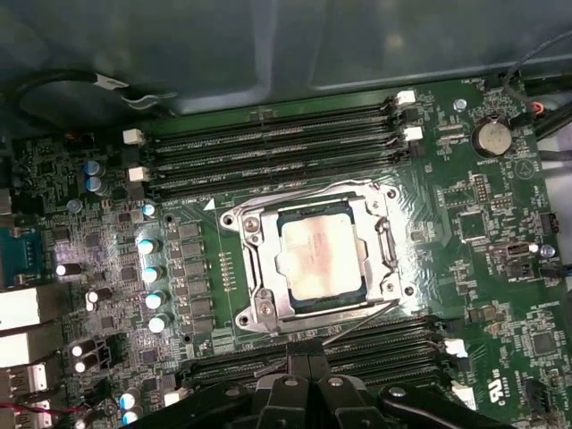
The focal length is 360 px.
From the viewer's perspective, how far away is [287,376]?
0.116 m

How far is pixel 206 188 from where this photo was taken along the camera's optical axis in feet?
0.644

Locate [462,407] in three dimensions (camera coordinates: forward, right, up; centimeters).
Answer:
(9.7, 4.9, -5.2)

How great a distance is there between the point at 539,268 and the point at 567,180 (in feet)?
0.222

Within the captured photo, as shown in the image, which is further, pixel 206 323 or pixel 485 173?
pixel 485 173

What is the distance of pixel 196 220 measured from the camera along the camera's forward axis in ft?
0.645

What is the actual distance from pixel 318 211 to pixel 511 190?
0.388 feet

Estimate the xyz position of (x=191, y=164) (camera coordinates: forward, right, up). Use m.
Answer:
(0.198, -0.052, 0.030)

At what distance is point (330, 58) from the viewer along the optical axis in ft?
0.552

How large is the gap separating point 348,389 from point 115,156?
0.168 metres

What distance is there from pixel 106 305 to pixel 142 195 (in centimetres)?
6.5

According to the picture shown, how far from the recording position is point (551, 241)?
0.685ft

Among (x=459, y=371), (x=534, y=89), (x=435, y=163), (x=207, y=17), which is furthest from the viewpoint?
(x=534, y=89)

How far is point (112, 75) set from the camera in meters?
0.155

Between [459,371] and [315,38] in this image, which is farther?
[459,371]

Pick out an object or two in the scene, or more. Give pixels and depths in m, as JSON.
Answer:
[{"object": "cpu cover", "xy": [261, 258], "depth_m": 0.193}]

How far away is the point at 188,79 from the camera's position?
17.0cm

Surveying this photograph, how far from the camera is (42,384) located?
0.171m
